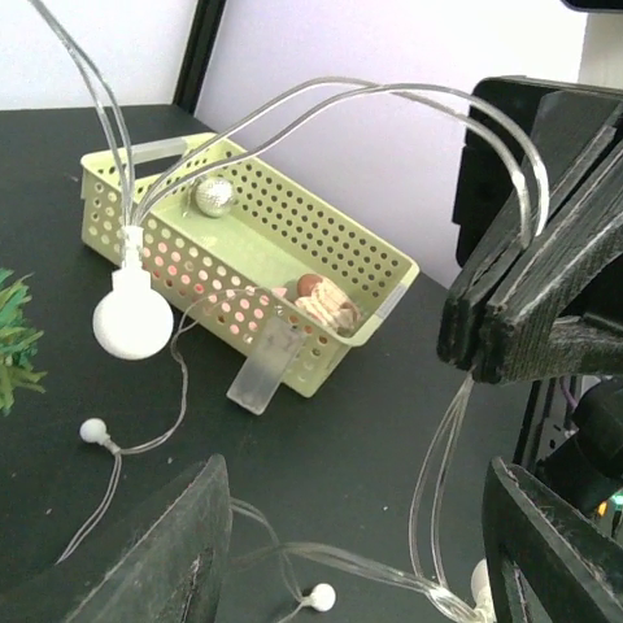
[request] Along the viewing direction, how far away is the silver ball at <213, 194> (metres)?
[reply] 0.592 metres.
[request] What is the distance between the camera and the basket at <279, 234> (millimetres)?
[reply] 626 millimetres.
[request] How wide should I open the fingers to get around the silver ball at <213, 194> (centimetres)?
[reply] 4.6 centimetres.
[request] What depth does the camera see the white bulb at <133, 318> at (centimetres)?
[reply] 10.5 centimetres.
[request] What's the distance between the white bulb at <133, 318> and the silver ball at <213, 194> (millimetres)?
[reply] 520 millimetres.
